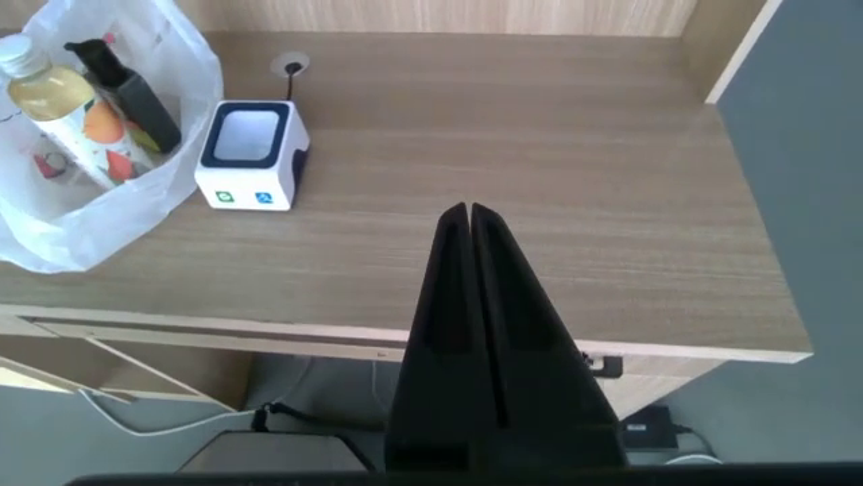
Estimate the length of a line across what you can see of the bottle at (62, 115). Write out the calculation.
Actual span ≈ 6.3 cm
Endpoints: (45, 134), (91, 87)
Apparent span = √((91 - 45)² + (134 - 87)²) = 66 px
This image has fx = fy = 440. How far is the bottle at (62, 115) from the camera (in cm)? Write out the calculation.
Distance from the camera = focal length × actual span / apparent span = 440 × 6.3 / 66 = 42.0 cm
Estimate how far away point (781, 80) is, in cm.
169.0
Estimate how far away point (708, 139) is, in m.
0.544
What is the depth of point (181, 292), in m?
0.446
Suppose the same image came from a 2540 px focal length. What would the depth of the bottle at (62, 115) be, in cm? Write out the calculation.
Distance from the camera = focal length × actual span / apparent span = 2540 × 6.3 / 66 = 242.5 cm
